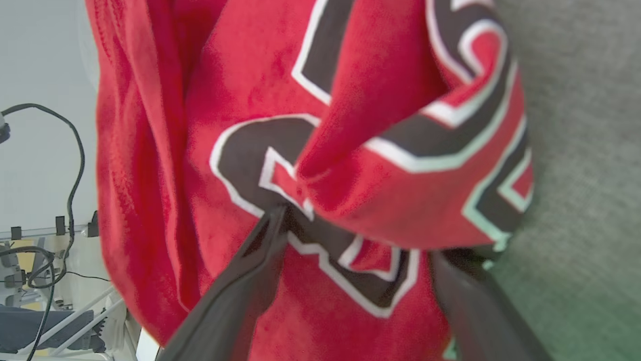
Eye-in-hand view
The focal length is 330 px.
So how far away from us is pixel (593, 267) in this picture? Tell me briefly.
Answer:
5.9 cm from the camera.
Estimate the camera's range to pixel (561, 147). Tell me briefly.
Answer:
Around 6.1 cm.
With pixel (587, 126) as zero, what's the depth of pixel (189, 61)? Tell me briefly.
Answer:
That's about 7.0 cm.
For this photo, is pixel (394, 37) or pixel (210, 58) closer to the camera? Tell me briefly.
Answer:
The closer one is pixel (394, 37).
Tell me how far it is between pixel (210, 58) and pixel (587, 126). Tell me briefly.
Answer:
My estimate is 11.4 cm.
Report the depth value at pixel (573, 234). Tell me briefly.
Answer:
The depth is 6.1 cm.
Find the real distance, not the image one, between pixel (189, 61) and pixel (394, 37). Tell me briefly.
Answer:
About 8.5 cm.
